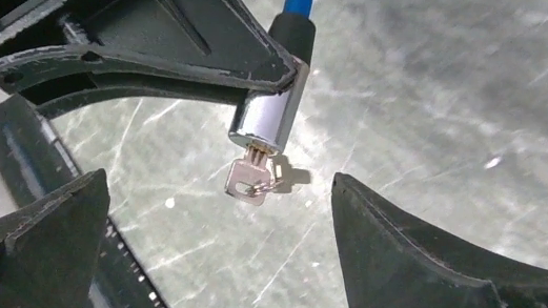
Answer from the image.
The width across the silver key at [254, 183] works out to 2 centimeters.
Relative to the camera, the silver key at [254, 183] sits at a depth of 19 centimeters.
